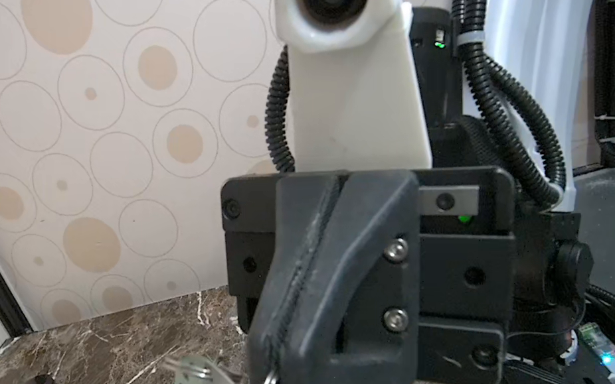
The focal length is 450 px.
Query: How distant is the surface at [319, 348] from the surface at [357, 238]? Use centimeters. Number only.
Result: 3.2
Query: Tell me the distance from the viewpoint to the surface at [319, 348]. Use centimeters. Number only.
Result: 9.7
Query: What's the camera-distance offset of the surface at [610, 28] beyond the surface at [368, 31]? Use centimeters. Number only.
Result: 51.2
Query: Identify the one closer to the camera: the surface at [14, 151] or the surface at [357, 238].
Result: surface at [357, 238]
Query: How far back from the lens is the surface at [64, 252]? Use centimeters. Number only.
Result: 73.0
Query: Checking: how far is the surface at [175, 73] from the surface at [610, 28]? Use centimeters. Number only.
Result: 56.5
